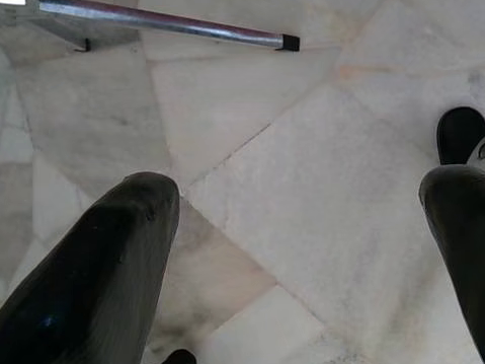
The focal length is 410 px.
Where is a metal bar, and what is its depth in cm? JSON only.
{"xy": [65, 5], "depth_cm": 42.8}
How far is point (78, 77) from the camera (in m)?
0.76
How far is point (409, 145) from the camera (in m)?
0.62
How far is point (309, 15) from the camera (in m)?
0.62
